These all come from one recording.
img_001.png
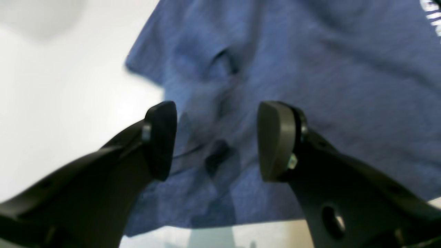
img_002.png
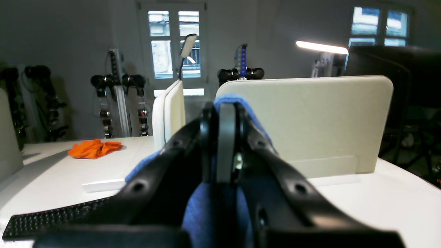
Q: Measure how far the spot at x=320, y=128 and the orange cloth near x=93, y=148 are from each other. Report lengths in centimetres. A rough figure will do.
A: Approx. 131 cm
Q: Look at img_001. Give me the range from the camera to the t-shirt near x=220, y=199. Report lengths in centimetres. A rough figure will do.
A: Approx. 17 cm
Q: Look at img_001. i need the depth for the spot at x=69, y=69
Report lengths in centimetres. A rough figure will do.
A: Approx. 18 cm
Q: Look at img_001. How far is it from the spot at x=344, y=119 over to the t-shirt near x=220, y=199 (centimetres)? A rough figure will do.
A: Approx. 14 cm
